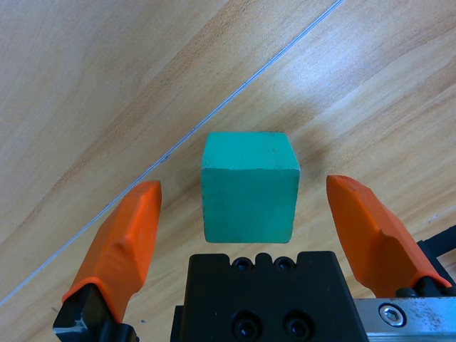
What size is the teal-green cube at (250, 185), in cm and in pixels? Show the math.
Actual size ≈ 5.4 cm
Endpoints: (250, 242), (251, 131)
Size in pixels = √((251 − 250)² + (242 − 131)²) = 111 px
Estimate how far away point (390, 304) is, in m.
0.071
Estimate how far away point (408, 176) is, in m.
0.158
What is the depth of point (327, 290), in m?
0.069
